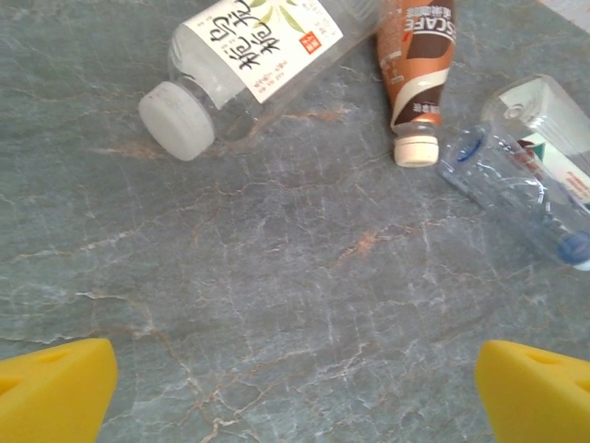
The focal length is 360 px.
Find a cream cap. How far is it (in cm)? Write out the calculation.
Location: (417, 151)
Endpoints: (395, 151), (438, 151)
Size in the image = 438 - 395 = 43 px
Actual size ≈ 3.2 cm
Depth = focal length × actual size / size in the image = 360 × 3.2 / 43 = 26.8 cm
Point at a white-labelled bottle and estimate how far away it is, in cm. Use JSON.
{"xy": [244, 55], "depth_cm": 19.4}
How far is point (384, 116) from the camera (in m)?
0.299
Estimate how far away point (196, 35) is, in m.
0.188
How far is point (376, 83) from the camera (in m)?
0.302
